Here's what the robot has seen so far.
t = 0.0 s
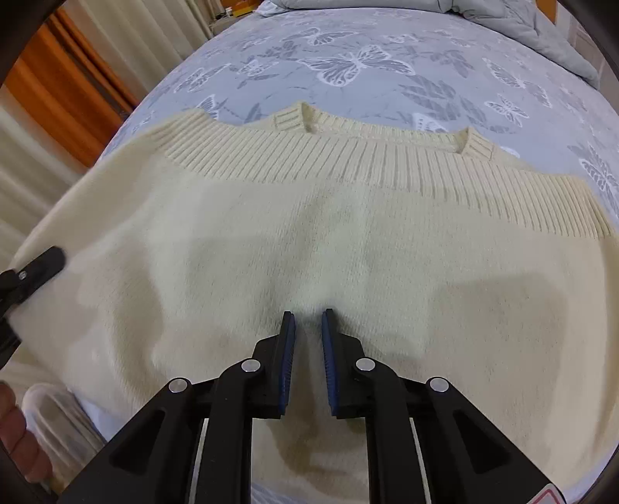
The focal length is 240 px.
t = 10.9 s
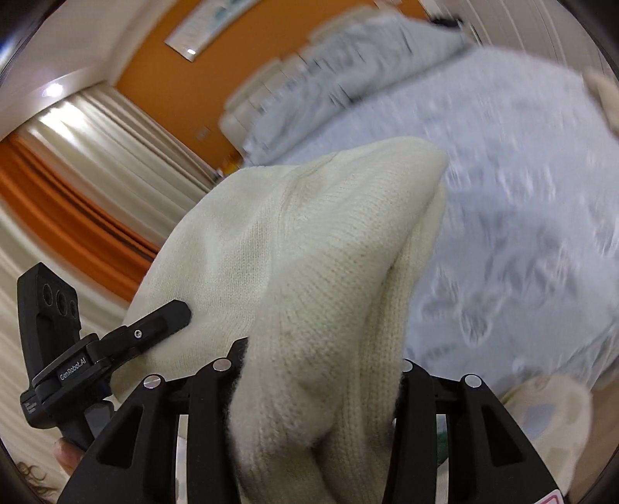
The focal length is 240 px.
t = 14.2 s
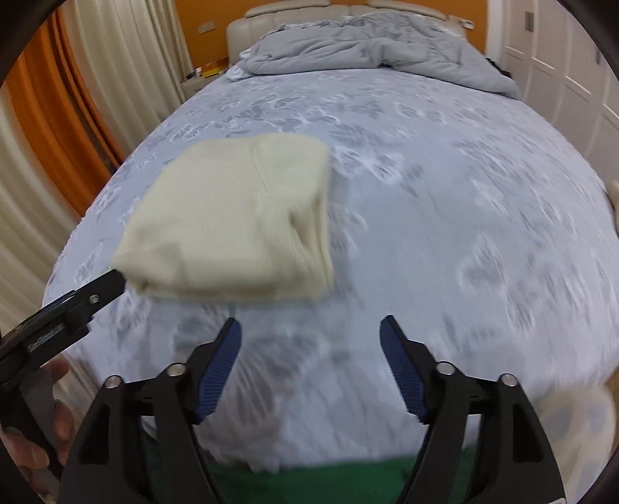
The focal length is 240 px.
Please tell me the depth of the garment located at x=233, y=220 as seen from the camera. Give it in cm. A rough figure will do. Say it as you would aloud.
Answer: Twenty-two centimetres
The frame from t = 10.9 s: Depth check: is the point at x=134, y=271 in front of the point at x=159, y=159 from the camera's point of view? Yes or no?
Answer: Yes
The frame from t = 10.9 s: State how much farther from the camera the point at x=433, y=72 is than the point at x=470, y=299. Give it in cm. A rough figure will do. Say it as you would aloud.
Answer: Forty-four centimetres
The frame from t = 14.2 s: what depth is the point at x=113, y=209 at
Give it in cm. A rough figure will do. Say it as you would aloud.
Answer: Thirty-eight centimetres
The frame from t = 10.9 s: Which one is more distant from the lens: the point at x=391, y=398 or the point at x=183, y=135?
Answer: The point at x=183, y=135
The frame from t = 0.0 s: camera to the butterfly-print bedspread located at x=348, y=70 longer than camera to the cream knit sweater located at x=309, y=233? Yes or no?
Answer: Yes
